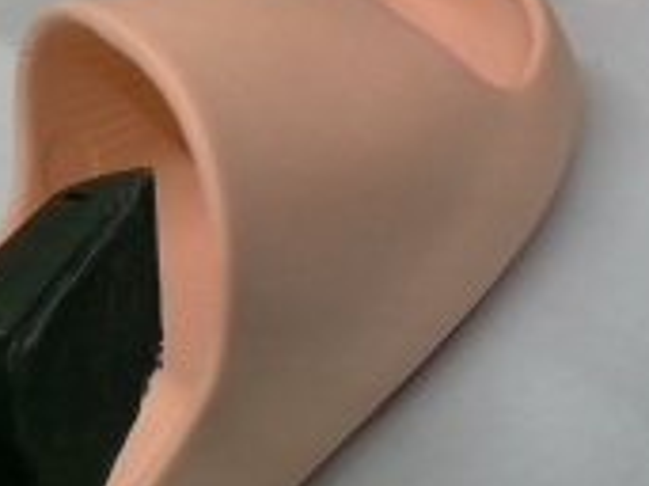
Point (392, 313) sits 0.167 meters from the camera.
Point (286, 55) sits 0.162 meters from the camera.
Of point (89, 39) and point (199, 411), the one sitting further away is point (89, 39).
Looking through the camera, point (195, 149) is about 0.143 meters away.
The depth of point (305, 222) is 0.151 meters.
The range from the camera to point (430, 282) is 0.172 meters.
